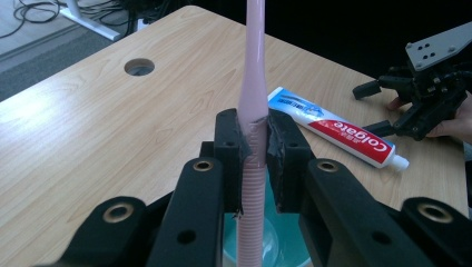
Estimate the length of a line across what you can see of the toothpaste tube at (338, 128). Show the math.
Real size ≈ 3.6 cm
Edge pixels: (332, 142), (343, 119)
Size in pixels = √((343 − 332)² + (142 − 119)²) = 25 px
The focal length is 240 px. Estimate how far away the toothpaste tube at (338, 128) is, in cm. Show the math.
Distance = focal length × real size ÷ size in pixels = 240 × 3.6 ÷ 25 = 34.6 cm
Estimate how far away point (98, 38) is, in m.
1.445
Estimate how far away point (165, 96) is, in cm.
37.1
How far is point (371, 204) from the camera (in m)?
0.061
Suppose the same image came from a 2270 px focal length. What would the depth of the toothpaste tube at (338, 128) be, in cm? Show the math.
Distance = focal length × real size ÷ size in pixels = 2270 × 3.6 ÷ 25 = 326.9 cm
